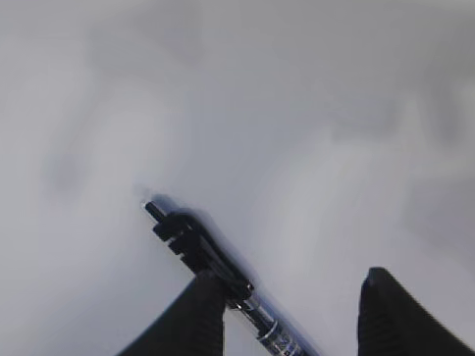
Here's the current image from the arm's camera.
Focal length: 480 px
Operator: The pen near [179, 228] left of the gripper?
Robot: Yep.
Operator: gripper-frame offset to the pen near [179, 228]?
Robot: Left by 0.044 m, down by 0.027 m, forward by 0.077 m.
